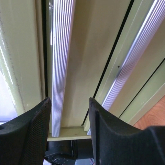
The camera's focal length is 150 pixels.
**Question:** What's the fingertip-to-target distance if the target is the ribbed silver strip at x=62, y=62? Roughly is fine.
**Answer:** Measured from the fingertips, the ribbed silver strip at x=62, y=62 is 5 cm away.

